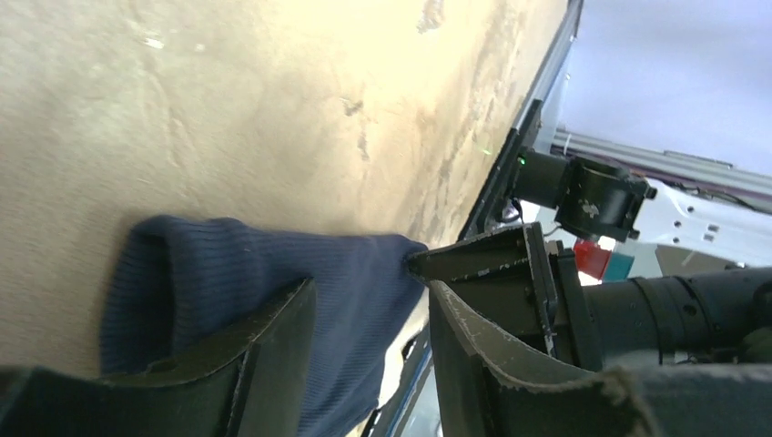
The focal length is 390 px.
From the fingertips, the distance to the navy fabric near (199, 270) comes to 6.2 cm.
